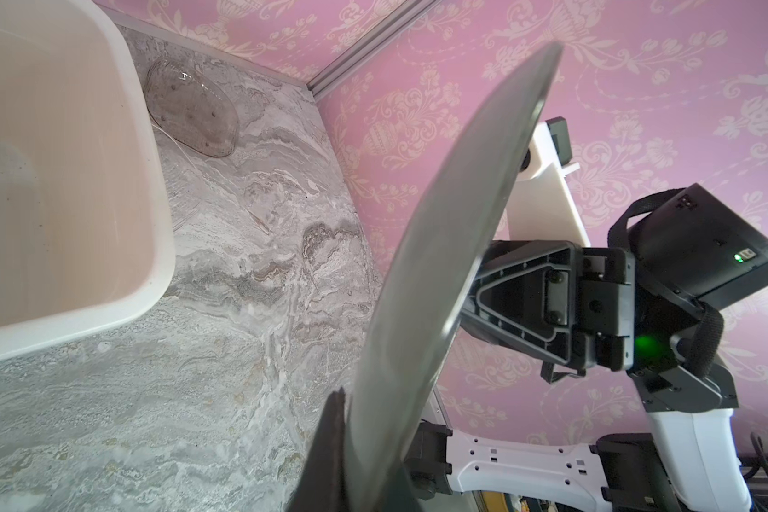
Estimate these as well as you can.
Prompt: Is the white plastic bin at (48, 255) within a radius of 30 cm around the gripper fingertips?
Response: No.

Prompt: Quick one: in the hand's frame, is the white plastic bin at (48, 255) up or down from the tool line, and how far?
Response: 6.5 cm down.

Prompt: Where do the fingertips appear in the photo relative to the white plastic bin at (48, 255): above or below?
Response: Below.

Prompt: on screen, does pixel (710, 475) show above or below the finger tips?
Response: Below.

